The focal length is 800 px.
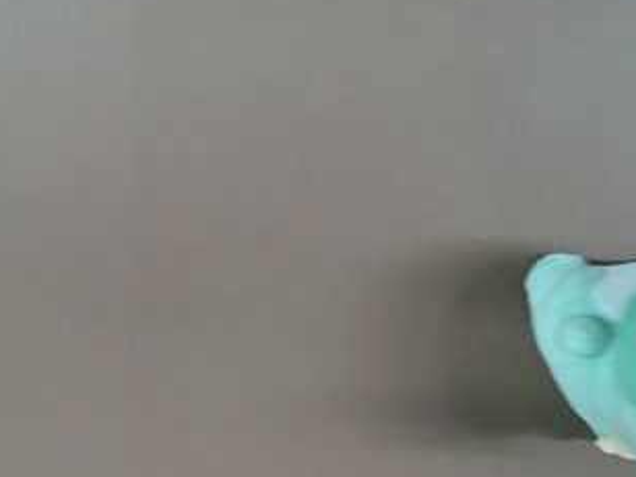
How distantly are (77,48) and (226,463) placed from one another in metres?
0.284

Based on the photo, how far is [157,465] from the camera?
1.738ft

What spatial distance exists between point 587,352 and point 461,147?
144 millimetres

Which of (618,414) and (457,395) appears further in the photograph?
(457,395)

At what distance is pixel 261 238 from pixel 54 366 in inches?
6.39

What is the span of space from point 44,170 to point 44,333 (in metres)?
0.106

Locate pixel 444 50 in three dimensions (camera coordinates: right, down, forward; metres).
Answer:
(0.072, -0.108, 0.492)

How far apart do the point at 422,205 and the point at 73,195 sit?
0.216 m

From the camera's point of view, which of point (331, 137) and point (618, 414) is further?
point (331, 137)

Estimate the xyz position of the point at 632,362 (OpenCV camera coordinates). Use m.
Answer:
(0.148, 0.060, 0.391)

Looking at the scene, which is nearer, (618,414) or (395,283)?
(618,414)

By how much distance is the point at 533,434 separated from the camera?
1.780 feet

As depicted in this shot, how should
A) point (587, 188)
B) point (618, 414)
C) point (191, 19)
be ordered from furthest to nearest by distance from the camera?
point (587, 188) > point (191, 19) > point (618, 414)

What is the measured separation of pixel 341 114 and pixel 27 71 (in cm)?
19.0

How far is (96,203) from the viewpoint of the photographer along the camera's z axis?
19.46 inches

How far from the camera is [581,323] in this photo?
1.451 feet

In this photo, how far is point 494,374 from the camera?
20.96 inches

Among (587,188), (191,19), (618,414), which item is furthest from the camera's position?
(587,188)

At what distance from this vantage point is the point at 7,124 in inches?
18.96

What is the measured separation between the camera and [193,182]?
1.627 feet

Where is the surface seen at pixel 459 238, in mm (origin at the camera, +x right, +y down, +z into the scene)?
(87, 1, 514)

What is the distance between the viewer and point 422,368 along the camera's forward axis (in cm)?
52.8

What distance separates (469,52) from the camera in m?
0.493
